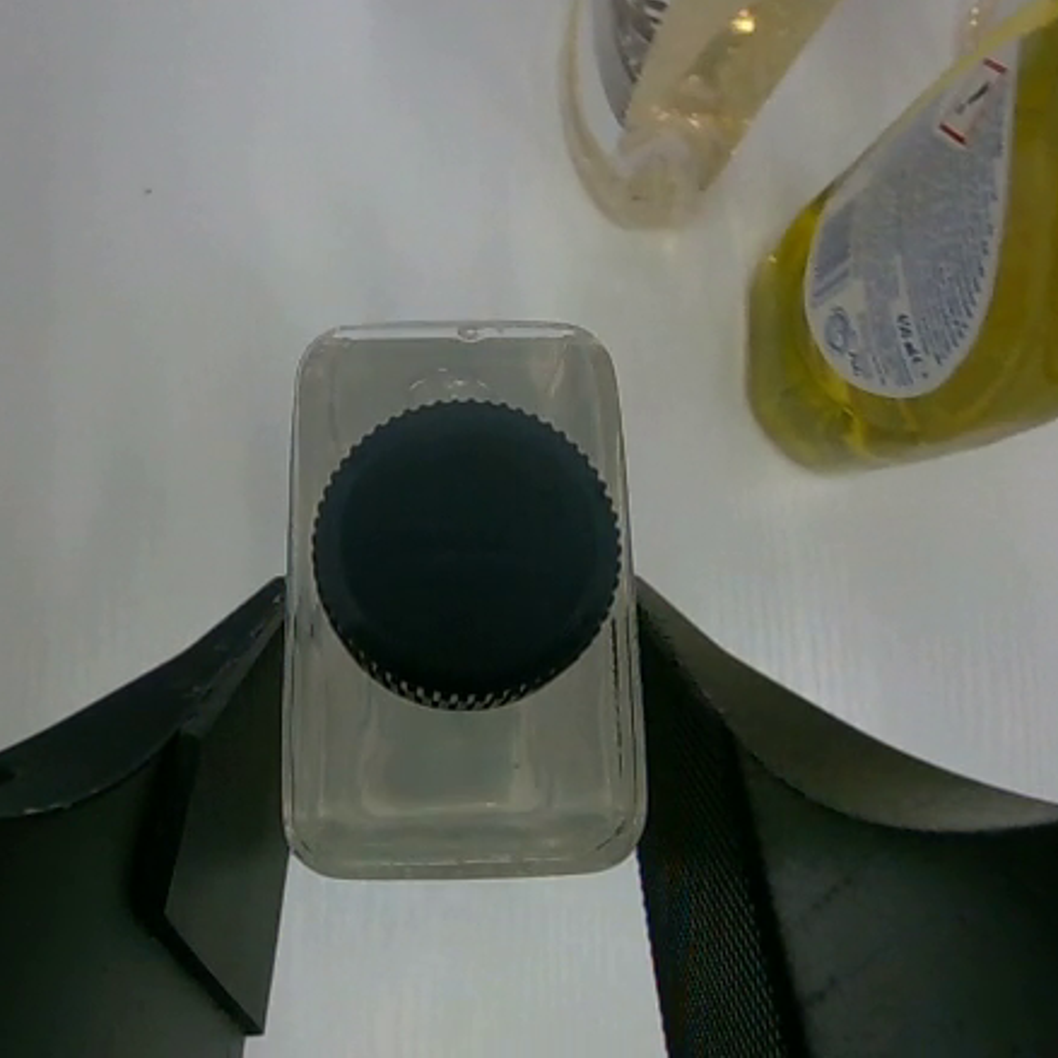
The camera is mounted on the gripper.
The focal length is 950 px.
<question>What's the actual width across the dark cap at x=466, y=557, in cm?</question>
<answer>3.4 cm.</answer>
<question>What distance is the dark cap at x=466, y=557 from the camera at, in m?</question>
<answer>0.103 m.</answer>
